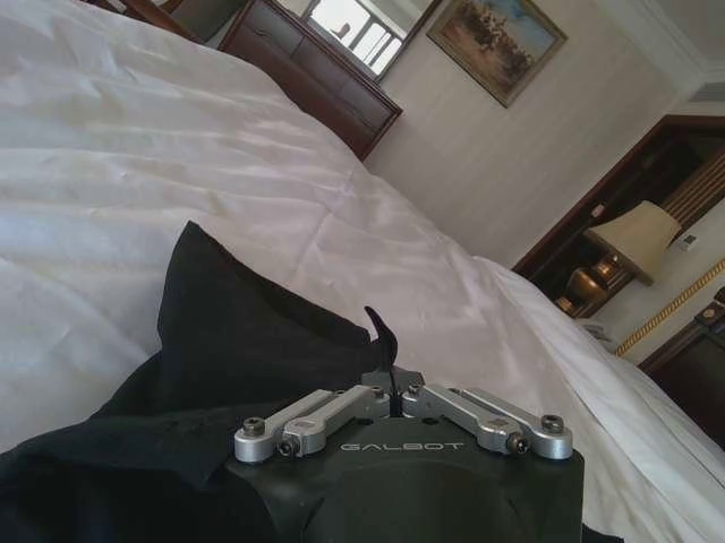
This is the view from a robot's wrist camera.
In camera coordinates, point [391, 276] has a depth of sixty-six centimetres.
Straight-line distance, point [547, 104] to point [517, 350]: three hundred four centimetres.
Of the two, point [517, 350] and point [414, 71], the farther is point [414, 71].
Of point [482, 236] and point [596, 268], the more distant from the viewpoint is point [482, 236].
